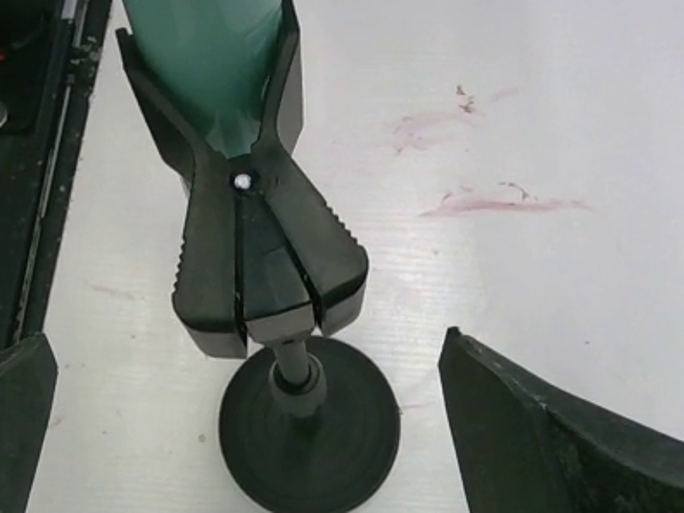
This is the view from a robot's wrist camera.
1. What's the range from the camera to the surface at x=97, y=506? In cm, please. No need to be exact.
40 centimeters.
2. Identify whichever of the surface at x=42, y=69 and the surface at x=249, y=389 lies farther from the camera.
The surface at x=42, y=69.
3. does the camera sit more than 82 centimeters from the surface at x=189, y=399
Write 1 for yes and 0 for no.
0
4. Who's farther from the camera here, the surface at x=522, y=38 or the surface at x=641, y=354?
The surface at x=522, y=38.
